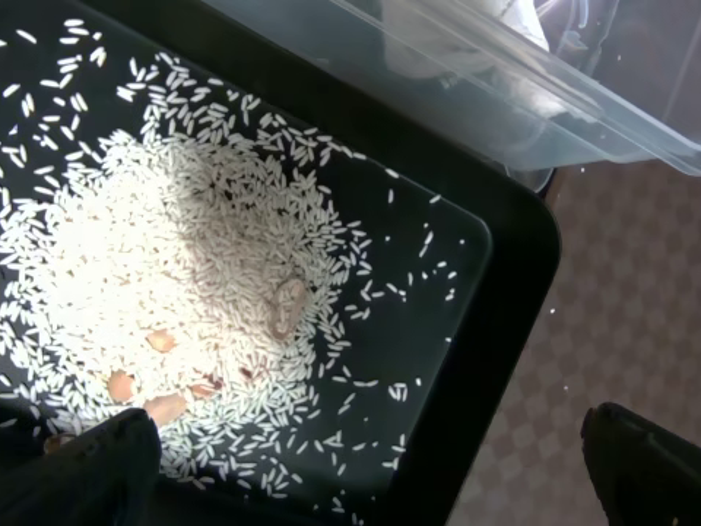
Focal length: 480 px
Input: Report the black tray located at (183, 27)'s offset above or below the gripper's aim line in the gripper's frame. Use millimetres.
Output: up: 74
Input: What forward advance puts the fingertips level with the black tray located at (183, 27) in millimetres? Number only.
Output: 133
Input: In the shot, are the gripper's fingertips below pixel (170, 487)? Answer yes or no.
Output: No
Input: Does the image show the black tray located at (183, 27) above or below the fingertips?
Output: Above
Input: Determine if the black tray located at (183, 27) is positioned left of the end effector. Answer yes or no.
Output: Yes
